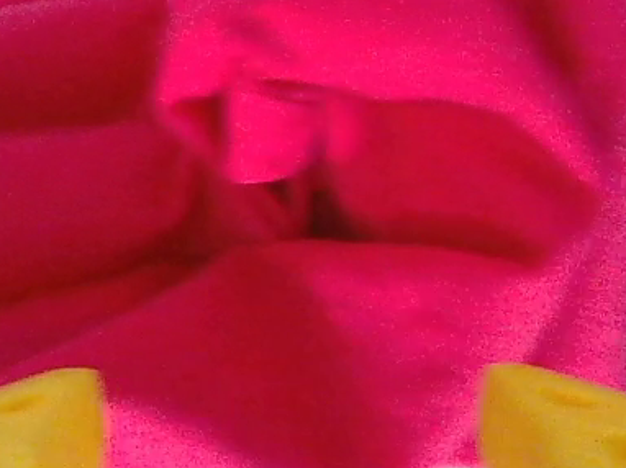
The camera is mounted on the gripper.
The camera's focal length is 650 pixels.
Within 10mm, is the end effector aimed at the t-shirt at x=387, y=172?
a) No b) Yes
a)
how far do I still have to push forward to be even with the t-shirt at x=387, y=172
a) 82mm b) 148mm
a)
